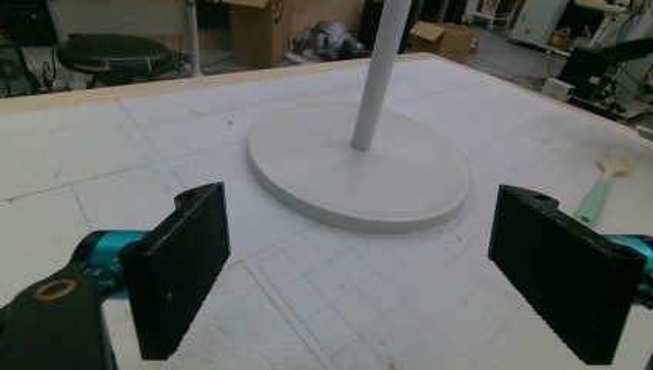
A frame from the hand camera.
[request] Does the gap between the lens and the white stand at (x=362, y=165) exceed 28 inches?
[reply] No.
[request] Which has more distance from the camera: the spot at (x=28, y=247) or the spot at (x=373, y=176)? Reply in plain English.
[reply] The spot at (x=373, y=176) is the farther one.
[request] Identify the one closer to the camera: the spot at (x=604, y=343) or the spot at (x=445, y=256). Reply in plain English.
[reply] That's the spot at (x=604, y=343).
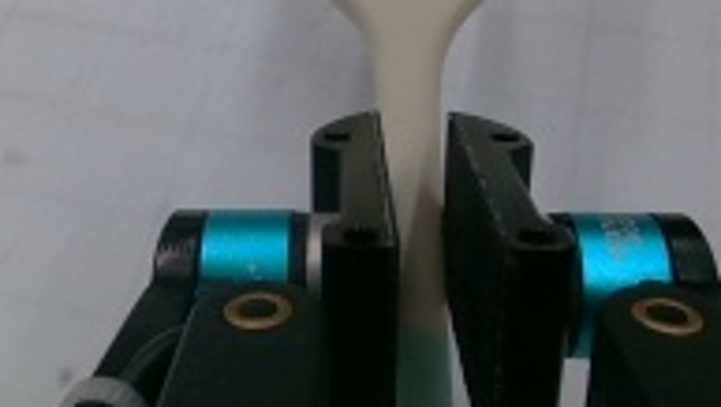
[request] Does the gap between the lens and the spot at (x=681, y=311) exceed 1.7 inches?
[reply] Yes.
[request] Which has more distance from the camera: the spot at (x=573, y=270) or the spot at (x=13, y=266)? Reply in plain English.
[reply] The spot at (x=13, y=266) is the farther one.
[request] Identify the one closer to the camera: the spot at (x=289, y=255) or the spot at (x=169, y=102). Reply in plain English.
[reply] That's the spot at (x=289, y=255).
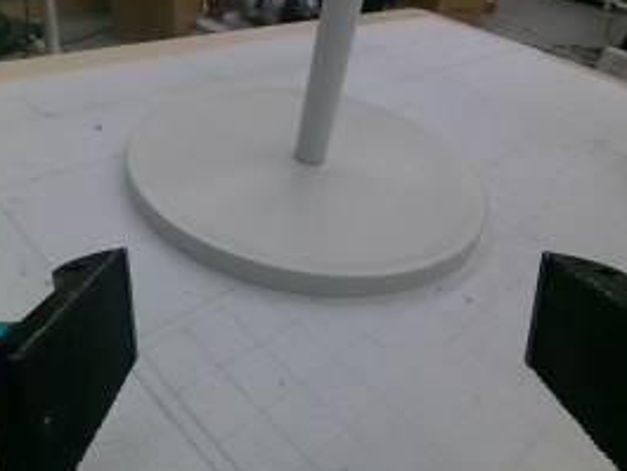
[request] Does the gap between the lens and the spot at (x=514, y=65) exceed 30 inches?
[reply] No.
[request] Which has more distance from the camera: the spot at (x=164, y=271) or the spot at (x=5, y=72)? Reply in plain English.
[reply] The spot at (x=5, y=72) is the farther one.
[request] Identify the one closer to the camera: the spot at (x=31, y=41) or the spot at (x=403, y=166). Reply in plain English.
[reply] That's the spot at (x=403, y=166).
